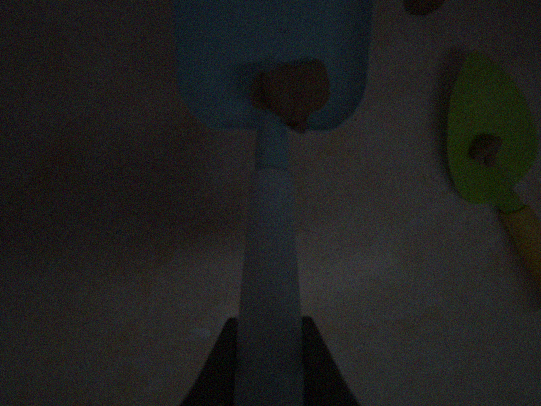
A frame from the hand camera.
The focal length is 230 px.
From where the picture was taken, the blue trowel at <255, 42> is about 0.09 m away.
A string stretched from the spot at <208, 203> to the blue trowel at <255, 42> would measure 0.10 m.
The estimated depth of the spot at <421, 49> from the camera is 0.17 m.
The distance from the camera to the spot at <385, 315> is 0.19 m.
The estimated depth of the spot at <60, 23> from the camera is 0.15 m.
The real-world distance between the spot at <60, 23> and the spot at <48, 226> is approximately 0.13 m.
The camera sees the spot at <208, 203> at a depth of 0.17 m.
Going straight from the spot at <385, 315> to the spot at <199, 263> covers 0.15 m.
